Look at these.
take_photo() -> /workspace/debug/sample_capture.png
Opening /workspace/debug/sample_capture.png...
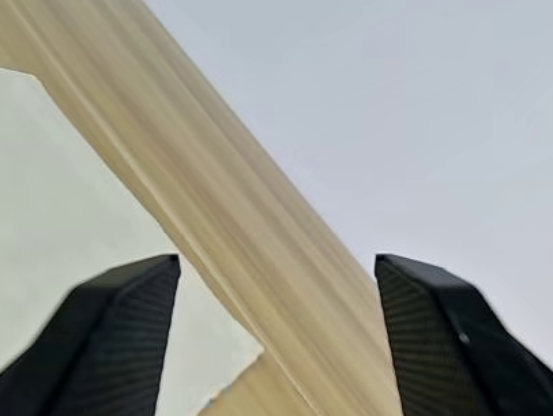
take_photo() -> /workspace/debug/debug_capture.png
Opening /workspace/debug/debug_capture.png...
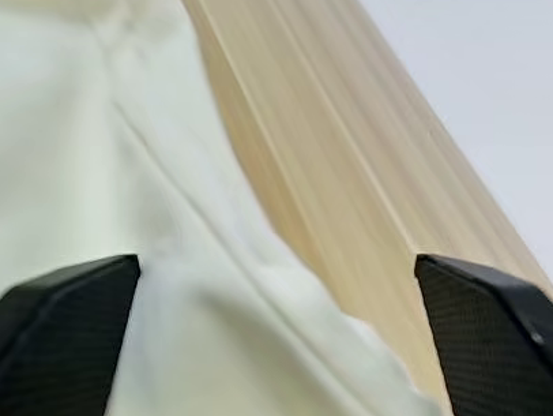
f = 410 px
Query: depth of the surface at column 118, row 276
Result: 87 mm
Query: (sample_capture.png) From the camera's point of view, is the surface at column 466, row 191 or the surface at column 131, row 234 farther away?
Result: the surface at column 466, row 191
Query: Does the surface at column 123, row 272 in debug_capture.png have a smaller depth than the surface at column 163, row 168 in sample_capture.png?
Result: yes
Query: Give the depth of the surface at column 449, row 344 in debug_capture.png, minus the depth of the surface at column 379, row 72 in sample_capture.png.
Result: -487 mm
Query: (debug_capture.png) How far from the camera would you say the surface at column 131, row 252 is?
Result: 98 mm
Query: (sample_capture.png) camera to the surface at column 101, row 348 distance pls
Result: 60 mm
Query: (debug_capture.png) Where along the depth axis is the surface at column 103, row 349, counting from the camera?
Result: 82 mm
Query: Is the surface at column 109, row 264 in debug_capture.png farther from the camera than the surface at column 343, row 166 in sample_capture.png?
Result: no
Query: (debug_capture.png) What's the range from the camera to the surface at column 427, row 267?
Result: 99 mm
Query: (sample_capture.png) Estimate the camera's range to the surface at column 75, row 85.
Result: 351 mm
